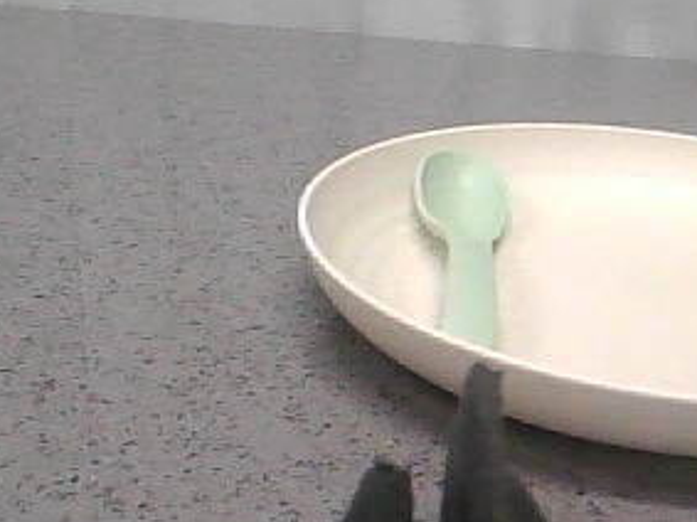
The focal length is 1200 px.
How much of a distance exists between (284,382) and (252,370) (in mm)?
11

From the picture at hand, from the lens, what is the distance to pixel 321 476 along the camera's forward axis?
0.29m

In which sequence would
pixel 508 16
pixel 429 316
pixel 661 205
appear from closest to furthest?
pixel 429 316
pixel 661 205
pixel 508 16

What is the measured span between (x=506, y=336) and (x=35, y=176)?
0.21 meters

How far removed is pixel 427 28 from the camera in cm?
75.7

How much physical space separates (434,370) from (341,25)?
48.6cm

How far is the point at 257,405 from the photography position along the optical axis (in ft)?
1.05

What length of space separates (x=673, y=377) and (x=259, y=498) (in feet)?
0.42

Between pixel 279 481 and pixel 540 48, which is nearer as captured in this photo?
pixel 279 481

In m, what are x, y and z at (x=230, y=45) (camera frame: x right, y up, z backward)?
(-0.067, 0.123, -0.700)

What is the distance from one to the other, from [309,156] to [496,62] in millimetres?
227

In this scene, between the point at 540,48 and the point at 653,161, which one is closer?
the point at 653,161

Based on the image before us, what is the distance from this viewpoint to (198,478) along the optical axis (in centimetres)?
28.5

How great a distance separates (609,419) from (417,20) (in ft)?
1.69

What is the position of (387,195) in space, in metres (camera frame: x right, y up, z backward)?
(0.014, 0.023, -0.419)

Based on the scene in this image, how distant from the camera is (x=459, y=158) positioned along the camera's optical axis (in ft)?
1.46

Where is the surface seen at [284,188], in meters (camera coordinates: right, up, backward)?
(-0.025, 0.029, -0.479)

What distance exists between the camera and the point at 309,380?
0.33 meters

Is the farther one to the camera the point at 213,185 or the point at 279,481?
the point at 213,185

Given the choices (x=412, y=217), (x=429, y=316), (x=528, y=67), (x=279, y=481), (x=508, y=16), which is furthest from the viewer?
(x=508, y=16)

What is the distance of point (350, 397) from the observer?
32.4cm

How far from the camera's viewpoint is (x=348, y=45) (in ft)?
2.39

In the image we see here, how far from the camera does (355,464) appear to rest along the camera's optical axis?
0.29m
